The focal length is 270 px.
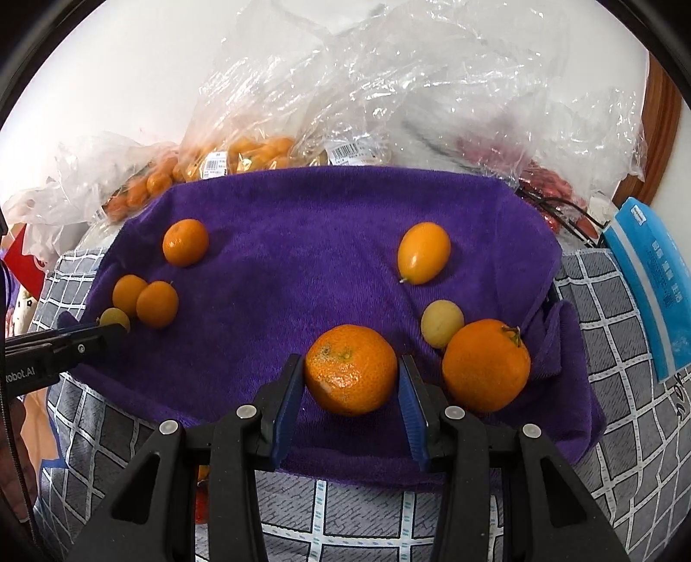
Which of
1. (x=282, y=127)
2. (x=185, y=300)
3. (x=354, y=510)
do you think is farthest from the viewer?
(x=282, y=127)

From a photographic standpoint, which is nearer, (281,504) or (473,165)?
(281,504)

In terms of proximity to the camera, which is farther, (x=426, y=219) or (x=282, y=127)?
(x=282, y=127)

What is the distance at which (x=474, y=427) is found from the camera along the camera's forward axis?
2.64 inches

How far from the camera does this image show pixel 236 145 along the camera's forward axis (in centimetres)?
24.9

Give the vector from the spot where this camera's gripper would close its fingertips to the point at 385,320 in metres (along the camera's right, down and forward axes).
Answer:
(0.019, -0.022, 0.023)

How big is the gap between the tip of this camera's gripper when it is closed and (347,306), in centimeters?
4.2

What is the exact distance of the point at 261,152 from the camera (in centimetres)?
24.6

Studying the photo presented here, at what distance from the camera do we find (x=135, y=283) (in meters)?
0.15

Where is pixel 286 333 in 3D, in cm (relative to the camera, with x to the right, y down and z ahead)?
(-3.7, 2.3, 15.1)

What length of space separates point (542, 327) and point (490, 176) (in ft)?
0.45

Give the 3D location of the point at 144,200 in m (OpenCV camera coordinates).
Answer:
(-0.293, -0.134, 0.280)

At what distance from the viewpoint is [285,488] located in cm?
10.4

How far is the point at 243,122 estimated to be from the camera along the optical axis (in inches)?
9.47

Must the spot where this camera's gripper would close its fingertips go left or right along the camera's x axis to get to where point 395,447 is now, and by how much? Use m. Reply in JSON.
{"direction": "right", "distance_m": 0.020}

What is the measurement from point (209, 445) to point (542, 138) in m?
0.39

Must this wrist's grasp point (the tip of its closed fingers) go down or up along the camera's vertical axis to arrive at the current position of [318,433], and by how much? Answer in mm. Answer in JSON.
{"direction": "down", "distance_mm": 31}

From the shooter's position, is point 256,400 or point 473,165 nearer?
point 256,400

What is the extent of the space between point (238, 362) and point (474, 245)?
0.586 feet

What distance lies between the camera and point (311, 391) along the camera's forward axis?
0.356 ft

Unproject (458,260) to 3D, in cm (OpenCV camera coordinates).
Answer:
(7.6, -2.4, 17.4)

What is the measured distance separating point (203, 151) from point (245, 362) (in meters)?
0.28

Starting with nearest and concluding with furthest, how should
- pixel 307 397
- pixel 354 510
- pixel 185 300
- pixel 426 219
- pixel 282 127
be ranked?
1. pixel 354 510
2. pixel 307 397
3. pixel 185 300
4. pixel 426 219
5. pixel 282 127

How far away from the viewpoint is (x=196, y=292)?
17.4 cm

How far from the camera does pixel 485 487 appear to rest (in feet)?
0.15

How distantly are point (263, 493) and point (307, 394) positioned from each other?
6.0 centimetres

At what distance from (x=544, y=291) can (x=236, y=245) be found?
222 mm
